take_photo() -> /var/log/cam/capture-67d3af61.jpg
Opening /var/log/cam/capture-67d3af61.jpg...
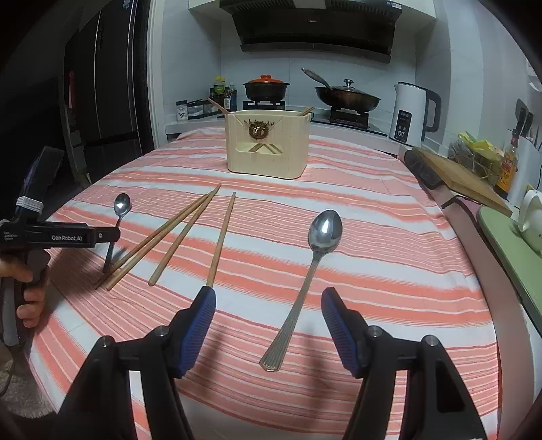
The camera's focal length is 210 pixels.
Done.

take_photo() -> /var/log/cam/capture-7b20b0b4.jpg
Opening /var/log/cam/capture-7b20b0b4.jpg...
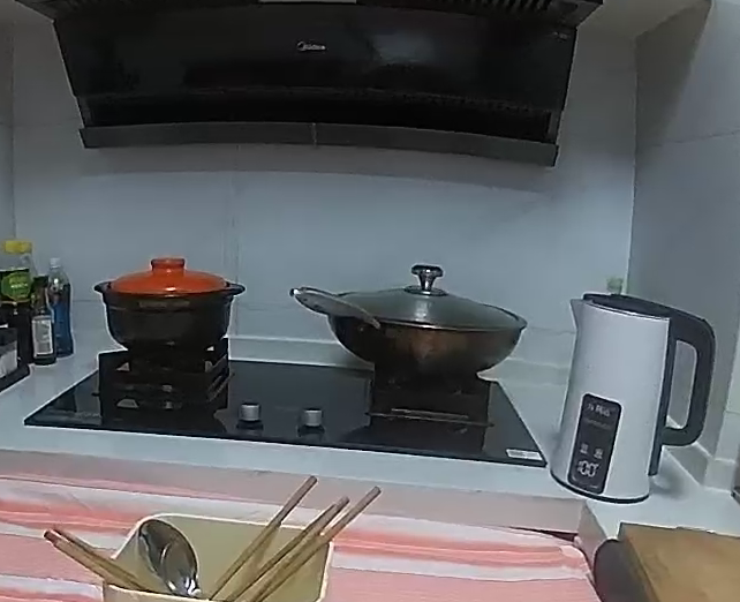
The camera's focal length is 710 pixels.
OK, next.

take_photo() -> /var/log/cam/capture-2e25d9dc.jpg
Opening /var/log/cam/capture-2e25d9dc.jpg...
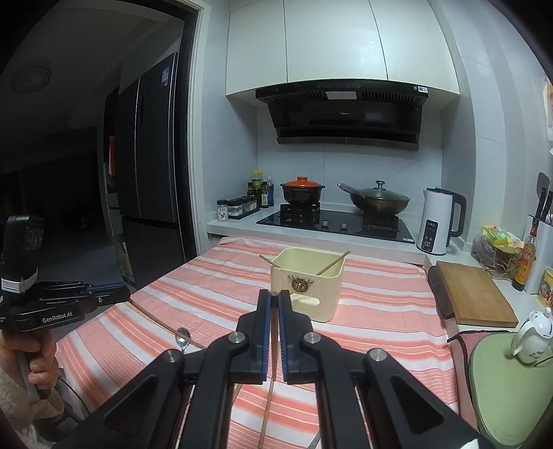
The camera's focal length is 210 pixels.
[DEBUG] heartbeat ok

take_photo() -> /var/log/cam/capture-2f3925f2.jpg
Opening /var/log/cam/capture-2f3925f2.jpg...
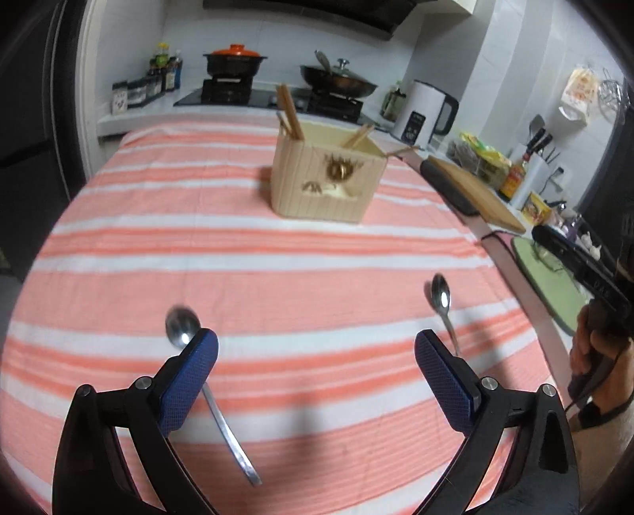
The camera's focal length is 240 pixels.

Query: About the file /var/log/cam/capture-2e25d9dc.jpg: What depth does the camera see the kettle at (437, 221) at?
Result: 60.5 cm
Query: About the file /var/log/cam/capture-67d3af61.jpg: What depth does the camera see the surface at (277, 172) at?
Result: 39.3 cm
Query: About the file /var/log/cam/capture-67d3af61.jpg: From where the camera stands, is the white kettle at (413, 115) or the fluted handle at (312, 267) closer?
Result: the fluted handle
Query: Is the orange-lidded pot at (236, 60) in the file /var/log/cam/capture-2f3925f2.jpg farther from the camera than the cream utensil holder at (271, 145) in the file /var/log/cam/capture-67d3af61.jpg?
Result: yes
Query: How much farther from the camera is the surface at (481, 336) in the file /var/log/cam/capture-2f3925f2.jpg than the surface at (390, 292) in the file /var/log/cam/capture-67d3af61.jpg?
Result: 11.8 cm
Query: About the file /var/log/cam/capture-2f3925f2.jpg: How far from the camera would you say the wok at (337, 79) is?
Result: 67.9 cm
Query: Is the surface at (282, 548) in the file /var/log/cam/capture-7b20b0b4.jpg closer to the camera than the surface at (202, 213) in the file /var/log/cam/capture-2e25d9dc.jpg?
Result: yes
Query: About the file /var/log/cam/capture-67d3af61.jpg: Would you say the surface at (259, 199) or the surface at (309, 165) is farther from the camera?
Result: the surface at (309, 165)
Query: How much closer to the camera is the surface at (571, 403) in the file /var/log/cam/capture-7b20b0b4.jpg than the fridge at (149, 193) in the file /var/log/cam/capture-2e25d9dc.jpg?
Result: 28.0 cm
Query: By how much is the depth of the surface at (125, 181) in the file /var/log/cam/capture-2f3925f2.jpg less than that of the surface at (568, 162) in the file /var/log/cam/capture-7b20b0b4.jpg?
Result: 102.3 cm
